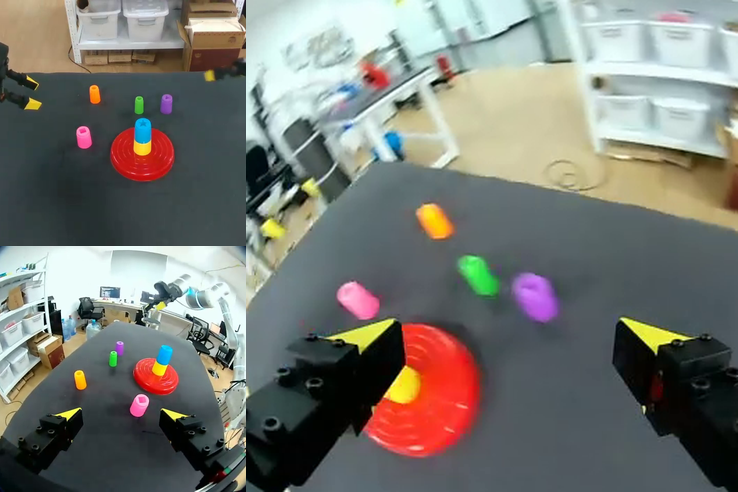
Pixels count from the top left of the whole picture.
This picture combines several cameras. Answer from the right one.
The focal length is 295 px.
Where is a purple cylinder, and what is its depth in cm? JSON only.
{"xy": [533, 295], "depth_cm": 31.3}
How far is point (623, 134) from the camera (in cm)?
160.2
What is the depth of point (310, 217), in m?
2.396
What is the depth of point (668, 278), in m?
0.322
